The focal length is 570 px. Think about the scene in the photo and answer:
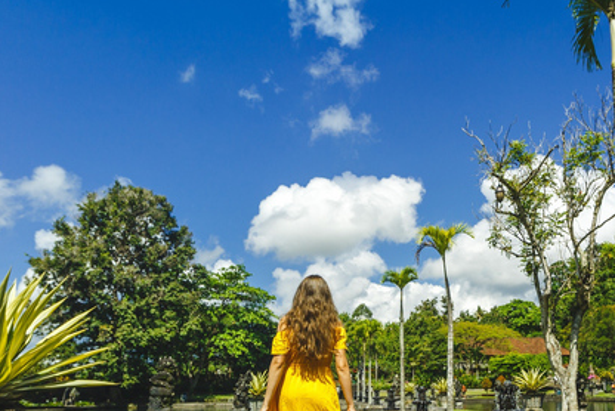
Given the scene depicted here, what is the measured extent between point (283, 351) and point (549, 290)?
16.4 metres

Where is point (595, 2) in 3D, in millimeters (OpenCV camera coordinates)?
(4461, -3141, 8681)

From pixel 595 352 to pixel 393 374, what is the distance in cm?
2298

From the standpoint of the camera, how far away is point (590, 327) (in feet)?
151

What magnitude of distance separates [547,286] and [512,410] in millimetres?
8803

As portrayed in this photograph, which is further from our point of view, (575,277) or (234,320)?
(234,320)

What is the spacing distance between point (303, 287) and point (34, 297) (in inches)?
102

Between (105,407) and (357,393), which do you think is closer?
(105,407)

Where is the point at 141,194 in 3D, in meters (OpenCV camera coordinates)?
(-12.13, -0.77, 42.73)

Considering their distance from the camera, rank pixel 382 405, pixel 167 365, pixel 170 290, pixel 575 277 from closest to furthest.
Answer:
1. pixel 167 365
2. pixel 575 277
3. pixel 382 405
4. pixel 170 290

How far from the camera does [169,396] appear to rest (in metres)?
9.99

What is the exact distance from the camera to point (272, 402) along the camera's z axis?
4.78 metres

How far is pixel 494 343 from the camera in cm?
5766

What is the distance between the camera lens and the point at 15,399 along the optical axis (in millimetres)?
5060

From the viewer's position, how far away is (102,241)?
40.4 meters

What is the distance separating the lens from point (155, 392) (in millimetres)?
9817

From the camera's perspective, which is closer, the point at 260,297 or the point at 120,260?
the point at 120,260

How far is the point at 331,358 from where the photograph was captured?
15.8 feet

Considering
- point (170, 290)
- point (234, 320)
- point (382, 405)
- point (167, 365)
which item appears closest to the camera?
point (167, 365)

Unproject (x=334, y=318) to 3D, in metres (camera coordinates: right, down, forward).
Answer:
(0.24, 0.97, 4.89)

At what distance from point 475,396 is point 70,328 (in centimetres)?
4981

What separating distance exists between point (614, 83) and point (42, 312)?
8.05m

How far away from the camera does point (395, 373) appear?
6389 cm
